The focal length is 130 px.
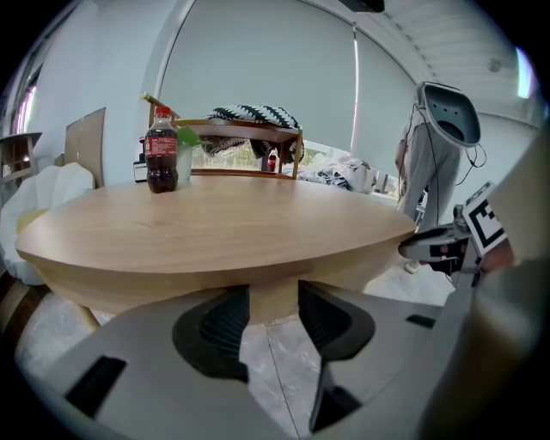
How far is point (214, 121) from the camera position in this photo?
40.8 cm

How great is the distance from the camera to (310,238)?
0.359 ft

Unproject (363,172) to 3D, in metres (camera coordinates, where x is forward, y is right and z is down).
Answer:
(1.014, 0.825, -0.441)

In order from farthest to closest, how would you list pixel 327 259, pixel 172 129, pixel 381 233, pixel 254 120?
pixel 254 120
pixel 172 129
pixel 381 233
pixel 327 259

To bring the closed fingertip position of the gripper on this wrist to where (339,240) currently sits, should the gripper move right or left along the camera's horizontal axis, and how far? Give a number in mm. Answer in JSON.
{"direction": "right", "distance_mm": 59}

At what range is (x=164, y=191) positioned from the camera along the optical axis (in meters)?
0.20

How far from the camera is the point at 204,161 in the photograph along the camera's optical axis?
916mm

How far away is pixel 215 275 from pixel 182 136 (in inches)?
14.97

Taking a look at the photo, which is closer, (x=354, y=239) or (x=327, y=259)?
(x=327, y=259)

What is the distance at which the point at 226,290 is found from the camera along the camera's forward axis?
0.08 meters

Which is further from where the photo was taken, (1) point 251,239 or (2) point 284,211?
(2) point 284,211

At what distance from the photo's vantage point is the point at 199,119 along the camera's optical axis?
38.6 cm

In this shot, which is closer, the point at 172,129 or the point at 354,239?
the point at 354,239

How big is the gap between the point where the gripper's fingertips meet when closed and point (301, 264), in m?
0.04

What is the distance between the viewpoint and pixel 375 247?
0.13m

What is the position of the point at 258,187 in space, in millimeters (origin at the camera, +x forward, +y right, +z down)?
(307, -36, -78)

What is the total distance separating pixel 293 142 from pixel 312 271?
26.09 inches

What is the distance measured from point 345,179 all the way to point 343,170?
9.1cm

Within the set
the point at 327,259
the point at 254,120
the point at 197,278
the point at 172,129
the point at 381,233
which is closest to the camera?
the point at 197,278

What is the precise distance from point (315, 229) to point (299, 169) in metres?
1.06

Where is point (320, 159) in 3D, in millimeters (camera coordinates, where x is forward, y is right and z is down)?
(1292, 510, -663)

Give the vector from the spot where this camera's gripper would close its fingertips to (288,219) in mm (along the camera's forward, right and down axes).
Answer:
(34, 9, -54)

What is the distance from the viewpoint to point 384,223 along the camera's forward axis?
14.7cm

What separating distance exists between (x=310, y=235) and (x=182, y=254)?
102 mm

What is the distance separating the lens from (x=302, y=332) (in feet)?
1.25

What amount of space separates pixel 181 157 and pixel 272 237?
1.250 ft

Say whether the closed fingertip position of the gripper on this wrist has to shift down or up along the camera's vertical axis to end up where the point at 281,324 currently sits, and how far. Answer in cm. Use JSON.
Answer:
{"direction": "down", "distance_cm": 33.4}
